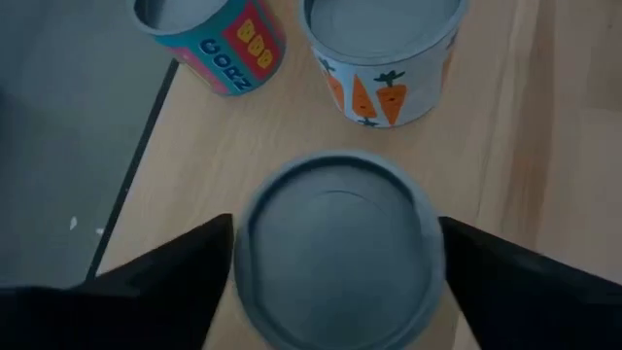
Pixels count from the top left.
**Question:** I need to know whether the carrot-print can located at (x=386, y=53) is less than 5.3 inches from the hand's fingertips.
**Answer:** yes

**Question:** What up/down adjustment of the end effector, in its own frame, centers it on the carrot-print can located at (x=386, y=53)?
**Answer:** 2.3 inches up

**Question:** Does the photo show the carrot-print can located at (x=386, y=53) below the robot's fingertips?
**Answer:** no

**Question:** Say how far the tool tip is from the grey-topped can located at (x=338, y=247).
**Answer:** 0.5 inches

